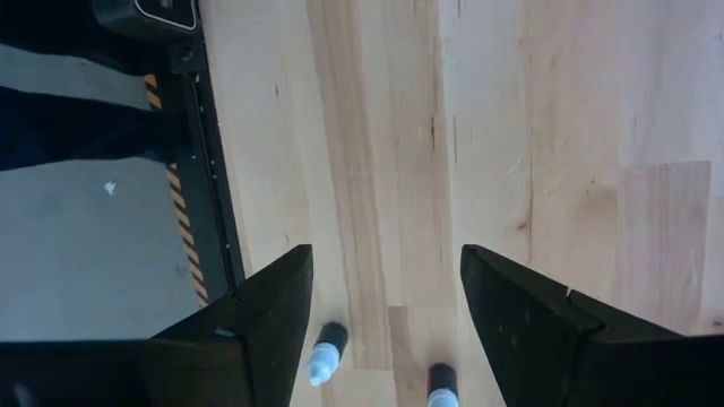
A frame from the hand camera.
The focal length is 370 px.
Say which is more distant from the camera: the point at x=568, y=69 or the point at x=346, y=260.
point at x=346, y=260

From the camera, how far is the point at x=236, y=72 in cm? Digits only.
22.4

Say the depth of the point at x=574, y=19. [cm] Digits only.
18.7

Which object, the point at x=194, y=205 or the point at x=705, y=196, has more distance to the camera?
point at x=194, y=205

Could you work out the distance between the point at x=236, y=72 and the point at x=574, y=19 in cm? Digits only.
18.9

